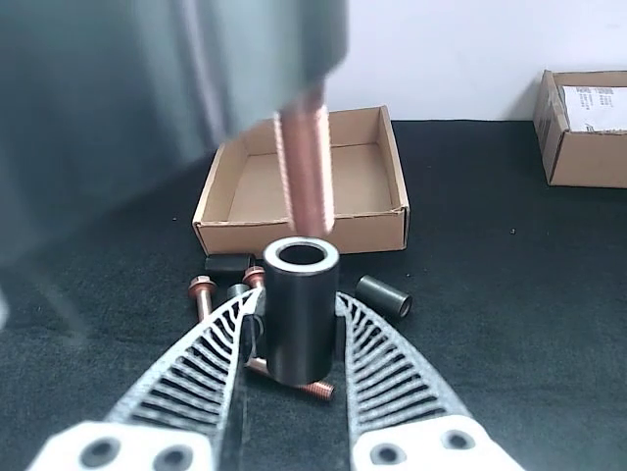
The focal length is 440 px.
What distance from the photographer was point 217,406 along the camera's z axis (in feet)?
0.29

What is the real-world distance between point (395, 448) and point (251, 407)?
213mm

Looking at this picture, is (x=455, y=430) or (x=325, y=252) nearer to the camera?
(x=455, y=430)

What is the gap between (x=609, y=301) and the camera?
284mm

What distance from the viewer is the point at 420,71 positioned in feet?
1.44

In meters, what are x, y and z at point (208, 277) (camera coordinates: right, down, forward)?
(-0.079, 0.037, 0.347)

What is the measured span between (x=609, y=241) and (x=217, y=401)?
332 mm

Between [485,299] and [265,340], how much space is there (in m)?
0.22

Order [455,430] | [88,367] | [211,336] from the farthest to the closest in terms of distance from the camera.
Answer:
[88,367] > [211,336] > [455,430]

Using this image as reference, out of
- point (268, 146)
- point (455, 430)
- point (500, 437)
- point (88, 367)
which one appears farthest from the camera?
point (268, 146)

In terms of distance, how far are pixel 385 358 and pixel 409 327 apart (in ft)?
0.67

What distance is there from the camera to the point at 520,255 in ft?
1.07

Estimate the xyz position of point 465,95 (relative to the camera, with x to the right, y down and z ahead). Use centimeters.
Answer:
(15.6, -13.3, 44.7)

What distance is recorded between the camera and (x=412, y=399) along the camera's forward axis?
0.09m

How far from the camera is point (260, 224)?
326 mm

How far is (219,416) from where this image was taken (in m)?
0.09

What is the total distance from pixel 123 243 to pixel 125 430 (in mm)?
366

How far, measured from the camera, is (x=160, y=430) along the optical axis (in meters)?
0.08

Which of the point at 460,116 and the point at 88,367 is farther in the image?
the point at 460,116

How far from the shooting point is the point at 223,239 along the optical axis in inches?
13.24

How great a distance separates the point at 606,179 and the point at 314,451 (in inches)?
12.06

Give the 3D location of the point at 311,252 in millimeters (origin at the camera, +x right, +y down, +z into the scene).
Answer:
(0, 6, 124)

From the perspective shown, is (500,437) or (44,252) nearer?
(500,437)
